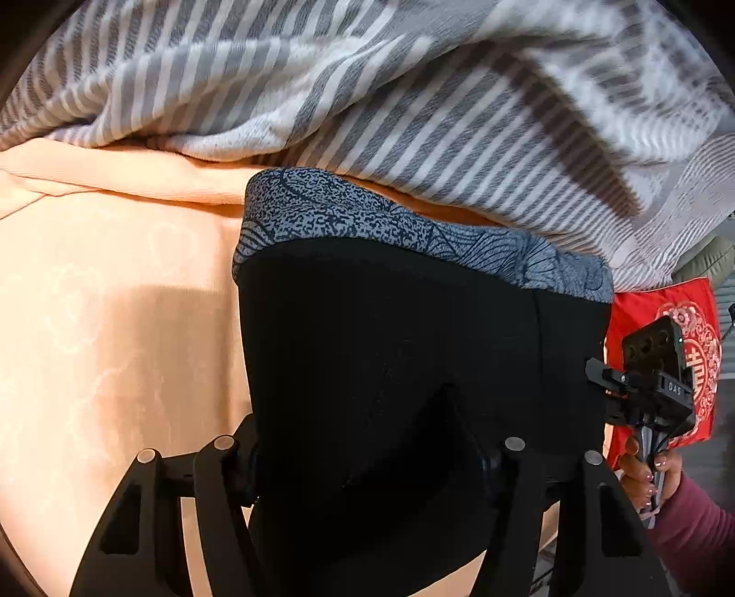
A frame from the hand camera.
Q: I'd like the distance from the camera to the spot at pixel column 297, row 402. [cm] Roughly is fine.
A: The spot at pixel column 297, row 402 sits 7 centimetres from the camera.
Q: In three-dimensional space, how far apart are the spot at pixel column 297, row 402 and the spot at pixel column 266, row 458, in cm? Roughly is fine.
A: Going straight from the spot at pixel column 297, row 402 to the spot at pixel column 266, row 458 covers 2 centimetres.
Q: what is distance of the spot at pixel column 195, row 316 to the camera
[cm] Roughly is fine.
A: The spot at pixel column 195, row 316 lies at roughly 13 centimetres from the camera.
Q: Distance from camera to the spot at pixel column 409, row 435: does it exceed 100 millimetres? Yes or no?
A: no
